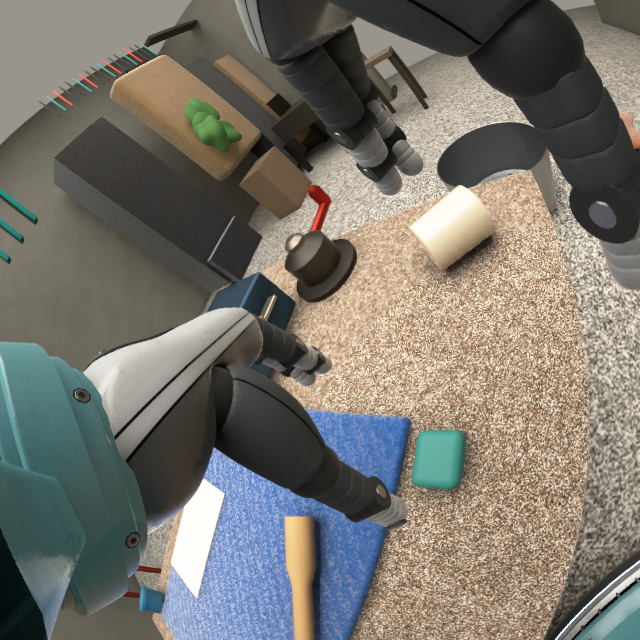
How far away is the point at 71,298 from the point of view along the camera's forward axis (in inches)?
64.09

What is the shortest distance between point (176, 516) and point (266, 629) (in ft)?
1.28

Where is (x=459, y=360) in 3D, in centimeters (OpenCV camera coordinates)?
(15.9, 4.6, 30.5)

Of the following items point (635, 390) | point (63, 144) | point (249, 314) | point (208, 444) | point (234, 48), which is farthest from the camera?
point (234, 48)

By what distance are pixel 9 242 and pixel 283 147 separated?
2.45 meters

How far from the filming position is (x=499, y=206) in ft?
1.18

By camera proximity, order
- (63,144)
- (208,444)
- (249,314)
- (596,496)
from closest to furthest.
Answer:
(208,444) < (249,314) < (596,496) < (63,144)

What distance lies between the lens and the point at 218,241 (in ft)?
6.89

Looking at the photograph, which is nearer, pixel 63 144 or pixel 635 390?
pixel 635 390

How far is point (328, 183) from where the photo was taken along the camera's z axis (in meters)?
2.00

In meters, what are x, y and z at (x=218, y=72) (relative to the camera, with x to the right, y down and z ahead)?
(-0.953, -2.323, 1.926)

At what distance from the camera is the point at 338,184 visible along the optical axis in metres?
1.87

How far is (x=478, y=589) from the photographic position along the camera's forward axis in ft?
0.51

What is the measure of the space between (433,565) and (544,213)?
0.44m

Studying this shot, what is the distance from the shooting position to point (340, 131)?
9.7 cm

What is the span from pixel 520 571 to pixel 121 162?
2530mm

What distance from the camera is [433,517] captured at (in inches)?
9.11

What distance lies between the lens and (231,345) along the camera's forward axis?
10.0cm

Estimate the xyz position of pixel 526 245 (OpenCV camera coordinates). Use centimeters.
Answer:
(26.6, -9.6, 30.2)

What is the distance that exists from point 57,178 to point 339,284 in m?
2.34

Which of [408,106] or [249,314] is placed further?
[408,106]

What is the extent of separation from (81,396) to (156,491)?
25mm

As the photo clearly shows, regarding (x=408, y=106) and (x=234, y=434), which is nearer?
(x=234, y=434)
